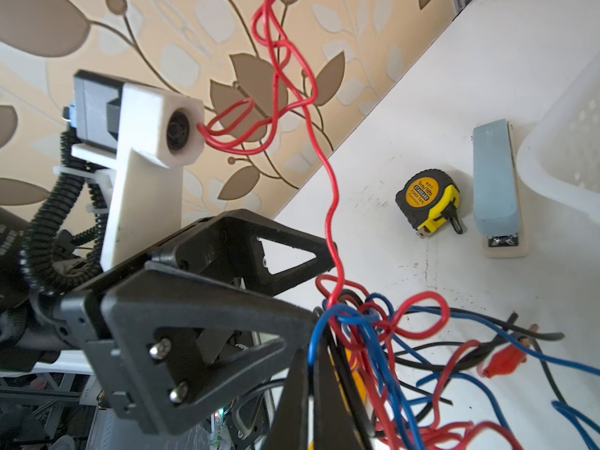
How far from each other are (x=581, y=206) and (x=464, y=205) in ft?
0.517

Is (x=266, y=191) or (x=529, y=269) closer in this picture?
(x=529, y=269)

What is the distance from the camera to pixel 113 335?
100mm

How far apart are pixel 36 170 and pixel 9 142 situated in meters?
0.048

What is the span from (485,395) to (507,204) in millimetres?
160

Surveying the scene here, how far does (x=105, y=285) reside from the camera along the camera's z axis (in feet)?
0.373

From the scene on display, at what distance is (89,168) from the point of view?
126 mm

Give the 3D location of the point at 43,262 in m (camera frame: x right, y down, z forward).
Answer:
(-0.124, 0.017, 0.128)

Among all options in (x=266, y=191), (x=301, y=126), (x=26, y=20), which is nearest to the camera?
(x=26, y=20)

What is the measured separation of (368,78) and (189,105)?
54.6 centimetres

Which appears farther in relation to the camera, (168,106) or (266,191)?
(266,191)

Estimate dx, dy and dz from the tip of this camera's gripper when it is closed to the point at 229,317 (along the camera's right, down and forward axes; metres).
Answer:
(-0.030, -0.014, 0.005)

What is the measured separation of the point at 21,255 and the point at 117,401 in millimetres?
79

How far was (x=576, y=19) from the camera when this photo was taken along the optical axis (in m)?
0.320

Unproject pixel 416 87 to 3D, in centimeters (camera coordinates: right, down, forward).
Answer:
(22.3, -24.6, 46.7)

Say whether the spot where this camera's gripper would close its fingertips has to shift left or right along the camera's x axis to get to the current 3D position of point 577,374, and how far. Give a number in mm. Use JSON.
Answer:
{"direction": "right", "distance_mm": 214}

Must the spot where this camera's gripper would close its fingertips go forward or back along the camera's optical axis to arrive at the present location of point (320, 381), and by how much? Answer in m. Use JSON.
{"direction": "back", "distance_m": 0.021}

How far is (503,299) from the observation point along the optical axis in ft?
0.793

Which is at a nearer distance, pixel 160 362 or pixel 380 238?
pixel 160 362

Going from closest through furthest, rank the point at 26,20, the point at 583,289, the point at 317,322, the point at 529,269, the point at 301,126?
1. the point at 317,322
2. the point at 583,289
3. the point at 529,269
4. the point at 26,20
5. the point at 301,126

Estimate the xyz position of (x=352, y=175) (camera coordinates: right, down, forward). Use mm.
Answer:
(101, -89, 473)

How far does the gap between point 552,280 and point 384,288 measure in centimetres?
16.3

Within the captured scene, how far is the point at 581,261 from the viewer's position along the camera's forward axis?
0.215 m

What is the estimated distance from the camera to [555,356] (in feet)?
0.666

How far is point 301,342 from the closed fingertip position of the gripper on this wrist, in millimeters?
8

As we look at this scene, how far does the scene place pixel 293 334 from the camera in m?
0.101

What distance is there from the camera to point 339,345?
0.098 metres
